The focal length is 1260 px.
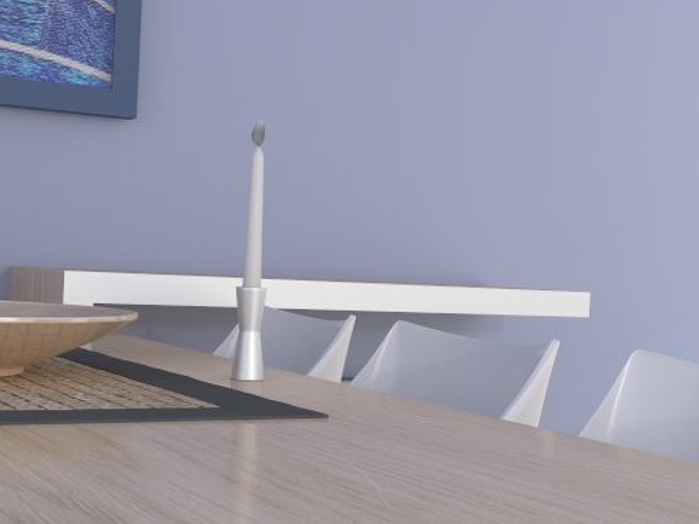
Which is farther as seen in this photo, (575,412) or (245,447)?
(575,412)

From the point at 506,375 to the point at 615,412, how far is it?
1.16 ft

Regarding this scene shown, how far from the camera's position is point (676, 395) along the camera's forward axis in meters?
1.48

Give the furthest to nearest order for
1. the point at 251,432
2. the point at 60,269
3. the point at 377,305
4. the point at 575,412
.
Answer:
1. the point at 575,412
2. the point at 377,305
3. the point at 60,269
4. the point at 251,432

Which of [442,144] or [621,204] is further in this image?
[621,204]

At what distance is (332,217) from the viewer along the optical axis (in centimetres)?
328

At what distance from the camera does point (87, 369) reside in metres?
1.72

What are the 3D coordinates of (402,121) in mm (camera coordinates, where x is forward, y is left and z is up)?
(3369, -141, 373)

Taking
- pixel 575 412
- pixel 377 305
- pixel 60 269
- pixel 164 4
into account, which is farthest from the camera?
pixel 575 412

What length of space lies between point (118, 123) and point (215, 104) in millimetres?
248

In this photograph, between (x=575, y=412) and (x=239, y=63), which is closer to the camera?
(x=239, y=63)

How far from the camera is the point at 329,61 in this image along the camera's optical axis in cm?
327

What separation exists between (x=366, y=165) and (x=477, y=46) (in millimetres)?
484

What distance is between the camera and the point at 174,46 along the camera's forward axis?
3075 millimetres

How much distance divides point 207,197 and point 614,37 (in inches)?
53.6

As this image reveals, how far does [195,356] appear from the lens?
2.05 metres

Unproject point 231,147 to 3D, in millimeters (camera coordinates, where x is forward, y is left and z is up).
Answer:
(3146, 290, 282)

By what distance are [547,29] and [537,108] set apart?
9.1 inches

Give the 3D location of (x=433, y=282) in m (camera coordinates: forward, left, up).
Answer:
(3.42, -0.23, -0.06)

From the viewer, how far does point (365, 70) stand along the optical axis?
10.9 feet

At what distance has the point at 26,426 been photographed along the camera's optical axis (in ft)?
3.78

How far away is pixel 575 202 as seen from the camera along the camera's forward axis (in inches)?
143

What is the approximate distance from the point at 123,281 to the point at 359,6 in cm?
113
